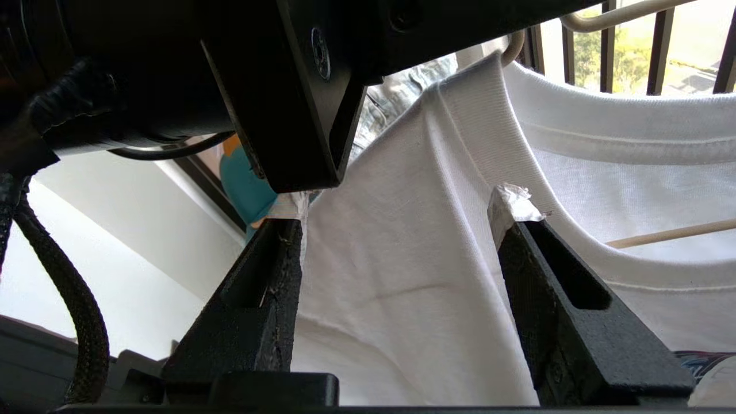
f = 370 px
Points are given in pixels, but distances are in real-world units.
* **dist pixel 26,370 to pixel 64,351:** 2.5 cm
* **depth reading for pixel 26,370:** 28.5 cm
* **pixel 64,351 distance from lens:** 30.7 cm
